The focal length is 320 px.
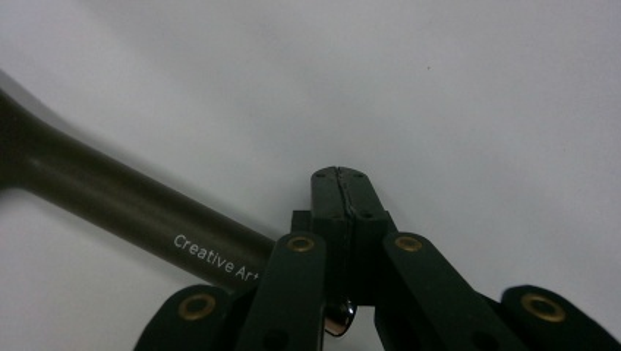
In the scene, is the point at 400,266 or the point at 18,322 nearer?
the point at 400,266

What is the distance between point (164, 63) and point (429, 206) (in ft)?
0.359

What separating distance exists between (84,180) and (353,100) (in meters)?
0.090

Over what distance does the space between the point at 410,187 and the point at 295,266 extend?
72 millimetres

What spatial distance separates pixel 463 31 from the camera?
0.137 metres

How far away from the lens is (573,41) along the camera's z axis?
147 mm

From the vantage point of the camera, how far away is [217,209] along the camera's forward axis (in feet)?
0.347

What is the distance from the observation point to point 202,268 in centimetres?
7.7

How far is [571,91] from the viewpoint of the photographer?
142mm

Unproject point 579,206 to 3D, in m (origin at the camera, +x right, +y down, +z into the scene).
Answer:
(0.113, 0.013, 0.132)

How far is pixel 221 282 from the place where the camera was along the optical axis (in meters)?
0.078

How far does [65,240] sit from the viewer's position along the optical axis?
0.315ft

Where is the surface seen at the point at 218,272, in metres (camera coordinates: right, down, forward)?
(-0.022, 0.024, 0.077)

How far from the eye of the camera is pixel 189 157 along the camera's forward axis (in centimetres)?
10.7

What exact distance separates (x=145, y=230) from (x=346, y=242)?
0.047m

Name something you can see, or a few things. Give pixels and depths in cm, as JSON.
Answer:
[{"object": "printed handle", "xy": [110, 198], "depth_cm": 7.4}]

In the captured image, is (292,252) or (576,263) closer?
(292,252)

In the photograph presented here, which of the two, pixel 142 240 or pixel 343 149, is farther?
pixel 343 149
